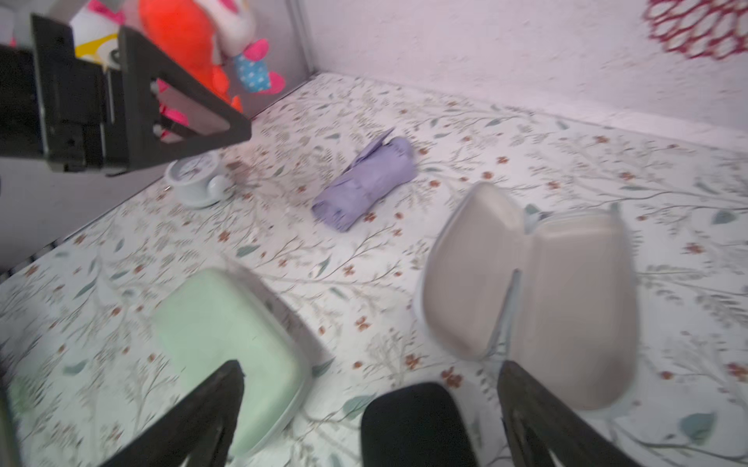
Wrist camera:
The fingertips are 157 millimetres off the table.
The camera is 261 millimetres above the table.
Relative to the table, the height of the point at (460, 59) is 47 millimetres.
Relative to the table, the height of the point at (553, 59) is 61 millimetres.
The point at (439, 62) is 38 millimetres above the table.
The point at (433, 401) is 25 millimetres above the table.
